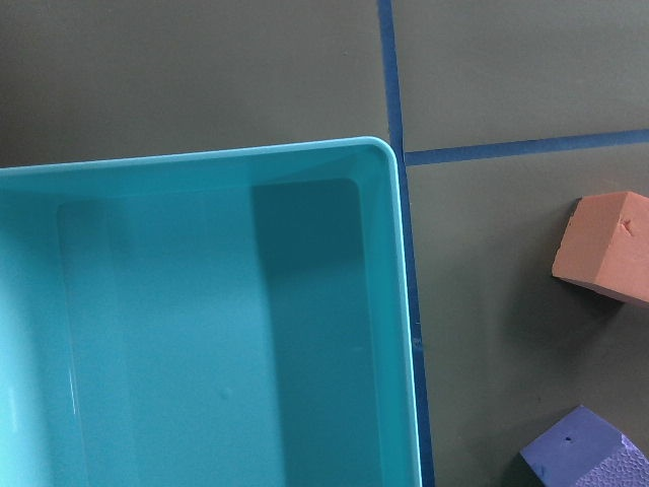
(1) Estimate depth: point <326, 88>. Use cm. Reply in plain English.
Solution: From the lens, point <326, 88> is about 34.1 cm away.
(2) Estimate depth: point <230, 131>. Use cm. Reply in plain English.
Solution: From the lens, point <230, 131> is about 34.1 cm away.
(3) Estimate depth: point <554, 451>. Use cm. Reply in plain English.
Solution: From the lens, point <554, 451> is about 33.6 cm away.
